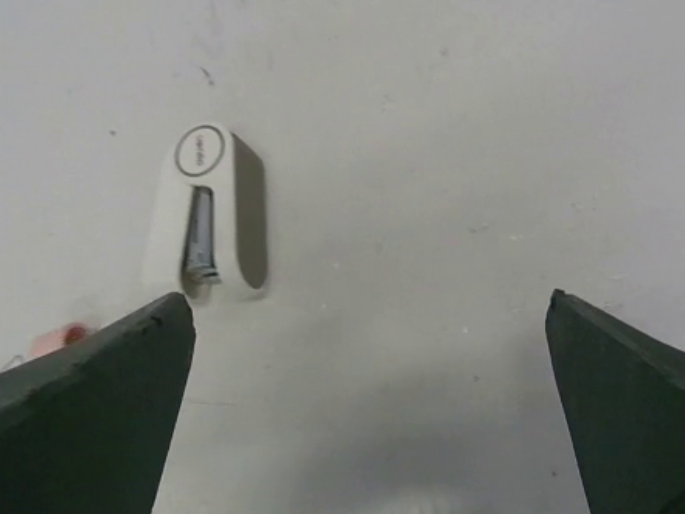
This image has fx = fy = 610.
(1) What distance separates the spot at pixel (591, 331) from the camera (centimeters)? Return JSON.
Solution: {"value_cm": 12.0}
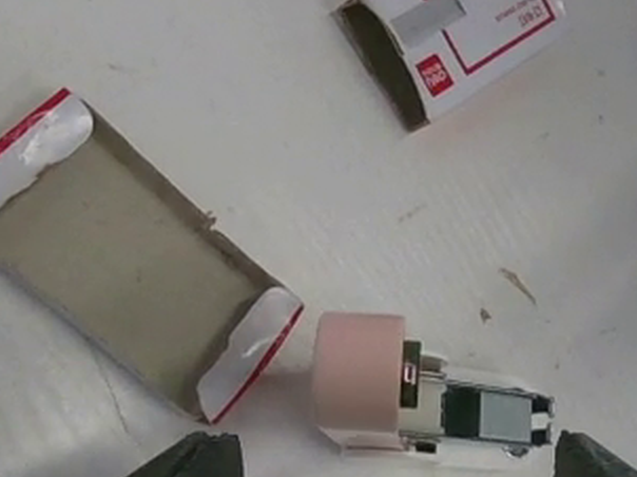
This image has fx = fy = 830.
(2) What distance separates the spot at pixel (214, 66) from the camera (centimeters)? Return JSON.
Solution: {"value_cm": 22.0}
